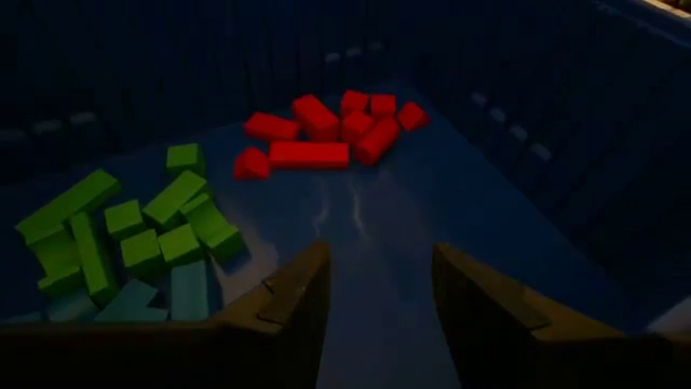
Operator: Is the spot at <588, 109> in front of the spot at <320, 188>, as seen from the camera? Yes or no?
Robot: Yes.
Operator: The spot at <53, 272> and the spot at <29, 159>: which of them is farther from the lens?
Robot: The spot at <29, 159>.
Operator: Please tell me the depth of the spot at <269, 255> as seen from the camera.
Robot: 34.0 cm.
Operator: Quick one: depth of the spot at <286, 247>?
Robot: 34.6 cm.
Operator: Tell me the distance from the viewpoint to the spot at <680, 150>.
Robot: 24.6 cm.
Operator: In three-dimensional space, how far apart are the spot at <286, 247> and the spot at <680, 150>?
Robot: 32.3 cm.
